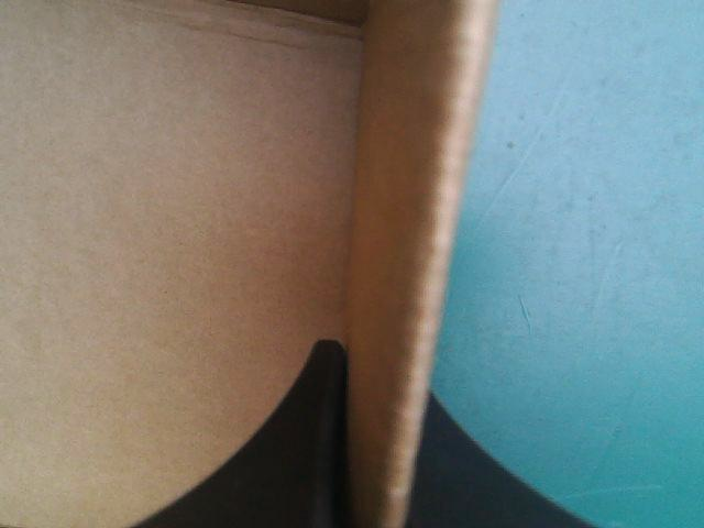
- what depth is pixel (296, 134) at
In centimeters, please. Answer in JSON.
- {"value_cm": 17.9}
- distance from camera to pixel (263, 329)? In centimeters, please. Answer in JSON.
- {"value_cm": 18.8}
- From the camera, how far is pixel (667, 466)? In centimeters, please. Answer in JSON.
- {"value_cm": 19.3}
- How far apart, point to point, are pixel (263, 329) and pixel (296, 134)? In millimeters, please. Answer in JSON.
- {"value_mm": 67}
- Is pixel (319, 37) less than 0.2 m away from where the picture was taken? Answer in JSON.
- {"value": true}
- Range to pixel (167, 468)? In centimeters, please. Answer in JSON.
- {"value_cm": 19.7}
